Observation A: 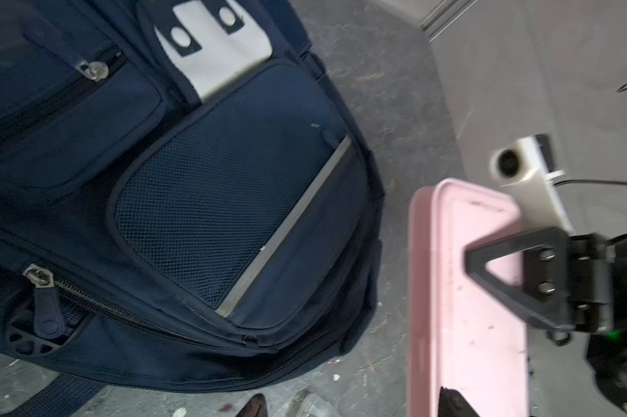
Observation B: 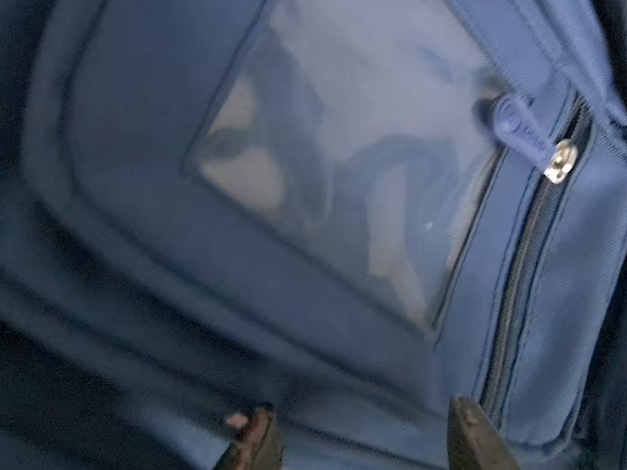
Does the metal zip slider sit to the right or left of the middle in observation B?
Right
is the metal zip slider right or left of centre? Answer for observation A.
Left
